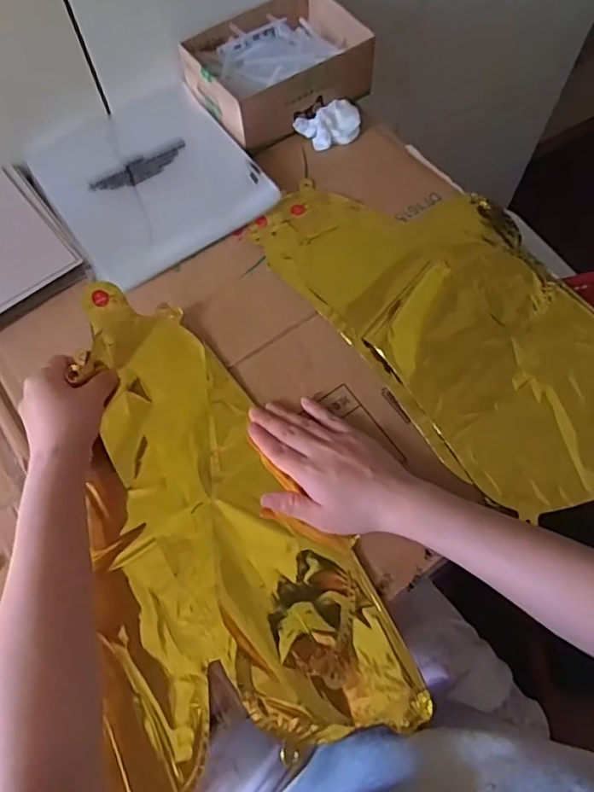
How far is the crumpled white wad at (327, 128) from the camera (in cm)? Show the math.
Opposite edges: (297, 133), (359, 109)
Actual span ≈ 7.4 cm
Apparent span = √((359 - 297)² + (133 - 109)²) = 66 px
Focal length ≈ 550 px
Depth = focal length · actual span / apparent span = 550 · 7.4 / 66 = 61.7 cm
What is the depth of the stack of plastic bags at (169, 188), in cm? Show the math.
Opposite edges: (69, 230), (232, 138)
Actual span ≈ 20.2 cm
Apparent span = √((232 - 69)² + (230 - 138)²) = 187 px
Depth = focal length · actual span / apparent span = 550 · 20.2 / 187 = 59.4 cm
